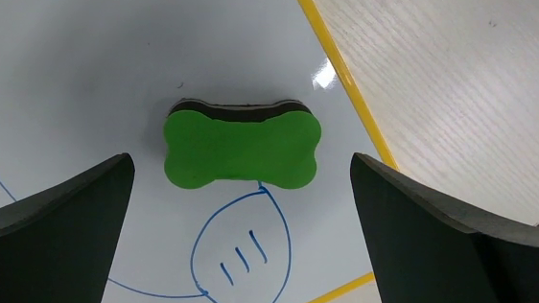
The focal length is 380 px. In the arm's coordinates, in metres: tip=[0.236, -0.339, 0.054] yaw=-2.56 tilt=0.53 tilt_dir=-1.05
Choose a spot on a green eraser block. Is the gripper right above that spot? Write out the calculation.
Green eraser block: pixel (247, 143)
Spot straight below the gripper: (239, 134)
Error right in the picture ≈ 0.004 m
Error up in the picture ≈ -0.004 m
Picture right, in the arm's axes = (cos(yaw), sin(yaw)) = (cos(-2.56), sin(-2.56)) = (-0.836, -0.549)
Picture up, in the arm's axes = (-sin(yaw), cos(yaw)) = (0.549, -0.836)
Move = error right × picture right + error up × picture up = 0.004 × (-0.836, -0.549) + (-0.004) × (0.549, -0.836) = (-0.006, 0.001) m
Goal = tip + move = (0.236, -0.339) + (-0.006, 0.001) = (0.230, -0.338) m
Length of the move = √((-0.006)² + 0.001²) = 0.006 m
Lined up (within 0.02 m)? 0.006 < 0.02, so yes
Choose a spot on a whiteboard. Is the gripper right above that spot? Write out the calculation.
Whiteboard: pixel (99, 2)
Spot straight below the gripper: (239, 134)
Error right in the picture ≈ -0.061 m
Error up in the picture ≈ 0.059 m
Picture right, in the arm's axes = (cos(yaw), sin(yaw)) = (cos(-2.56), sin(-2.56)) = (-0.836, -0.549)
Picture up, in the arm's axes = (-sin(yaw), cos(yaw)) = (0.549, -0.836)
Move = error right × picture right + error up × picture up = -0.061 × (-0.836, -0.549) + 0.059 × (0.549, -0.836) = (0.083, -0.016) m
Goal = tip + move = (0.236, -0.339) + (0.083, -0.016) = (0.319, -0.355) m
Length of the move = √(0.083² + (-0.016)²) = 0.085 m
Lined up (within 0.02 m)? 0.085 ≥ 0.02, so no
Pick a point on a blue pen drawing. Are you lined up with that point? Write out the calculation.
Blue pen drawing: pixel (244, 266)
Spot straight below the gripper: (239, 134)
Error right in the picture ≈ 0.003 m
Error up in the picture ≈ -0.093 m
Picture right, in the arm's axes = (cos(yaw), sin(yaw)) = (cos(-2.56), sin(-2.56)) = (-0.836, -0.549)
Picture up, in the arm's axes = (-sin(yaw), cos(yaw)) = (0.549, -0.836)
Move = error right × picture right + error up × picture up = 0.003 × (-0.836, -0.549) + (-0.093) × (0.549, -0.836) = (-0.054, 0.076) m
Goal = tip + move = (0.236, -0.339) + (-0.054, 0.076) = (0.182, -0.263) m
Length of the move = √((-0.054)² + 0.076²) = 0.093 m
Lined up (within 0.02 m)? 0.093 ≥ 0.02, so no
